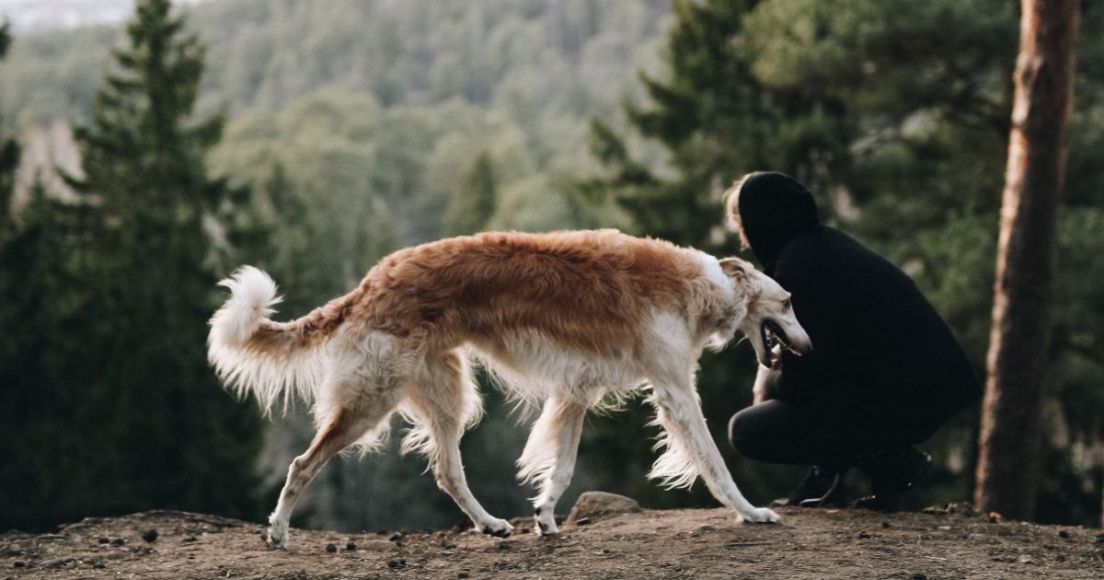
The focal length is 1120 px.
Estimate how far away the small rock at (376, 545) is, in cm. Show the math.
Edge pixels: (358, 546), (399, 546)
True span ≈ 20.2 cm
Span in the image = 399 - 358 = 41 px
Depth = focal length * true span / span in the image = 1120 * 20.2 / 41 = 551.8 cm
